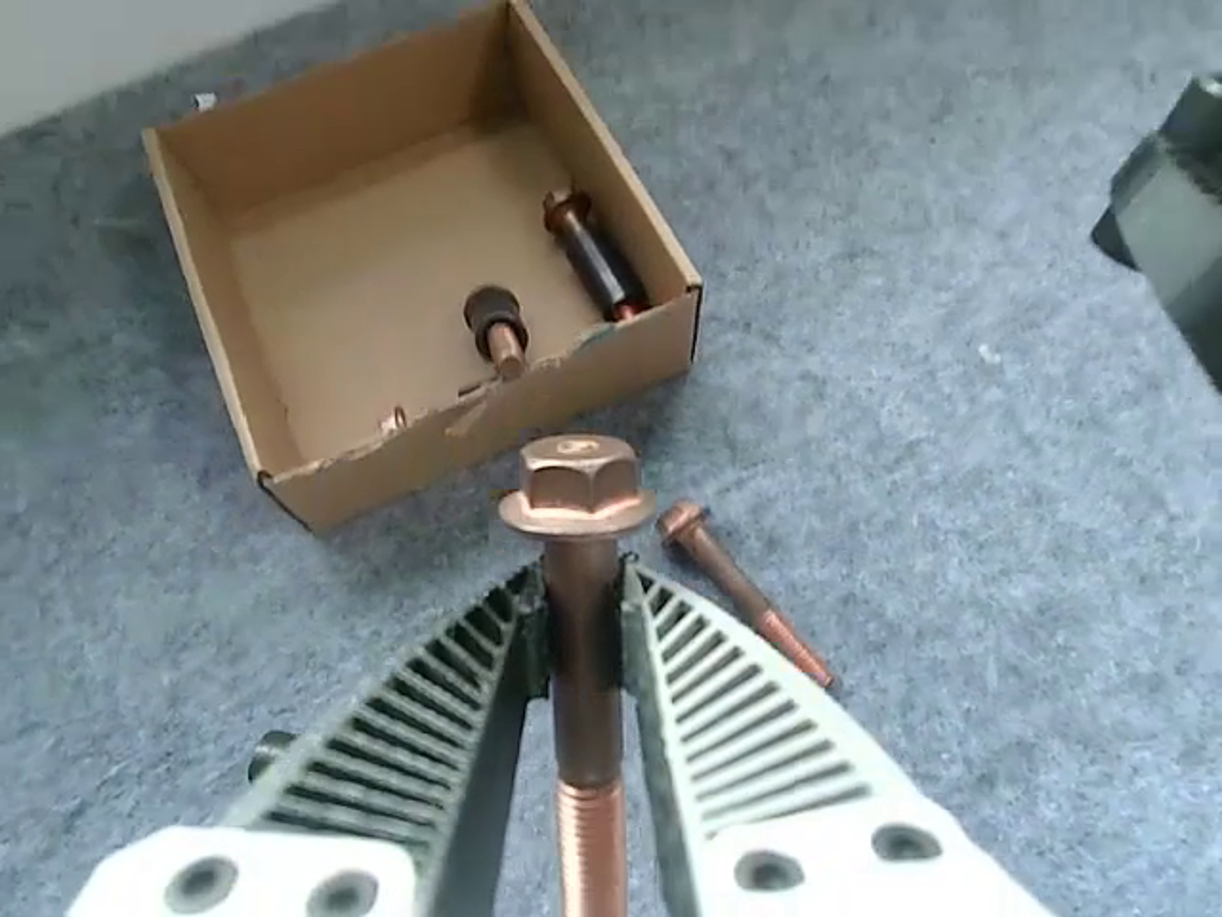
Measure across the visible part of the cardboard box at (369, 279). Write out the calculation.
True size ≈ 15.1 cm
Edge pixels: (206, 339), (639, 182)
Size in pixels = √((639 - 206)² + (339 - 182)²) = 461 px
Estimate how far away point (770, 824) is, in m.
0.073
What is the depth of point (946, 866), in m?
0.070
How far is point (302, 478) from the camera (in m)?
0.262
